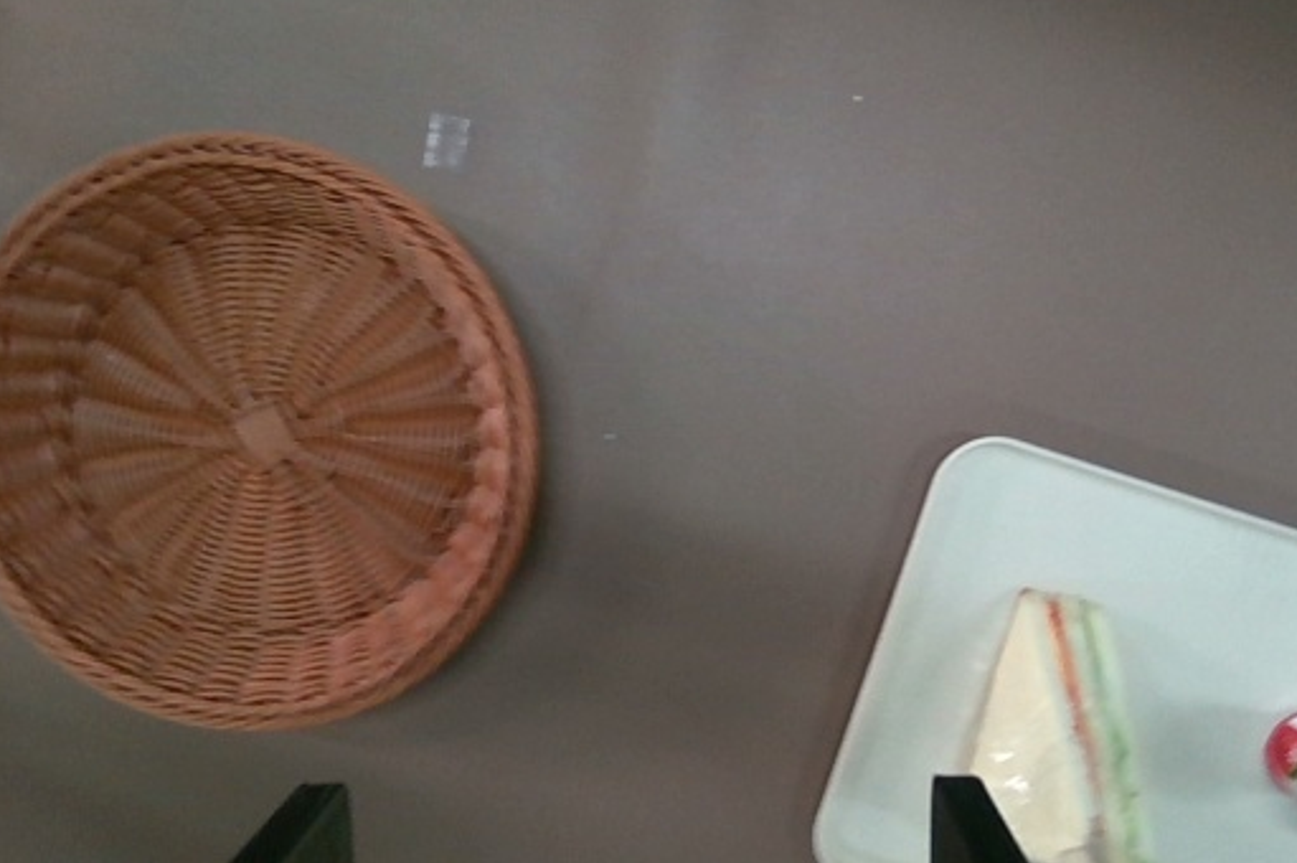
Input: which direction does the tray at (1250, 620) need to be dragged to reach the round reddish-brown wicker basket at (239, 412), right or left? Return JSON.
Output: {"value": "left"}
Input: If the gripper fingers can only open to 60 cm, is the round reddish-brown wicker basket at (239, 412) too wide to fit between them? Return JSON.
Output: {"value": false}
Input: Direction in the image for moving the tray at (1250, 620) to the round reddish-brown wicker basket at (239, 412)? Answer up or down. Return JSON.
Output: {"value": "up"}
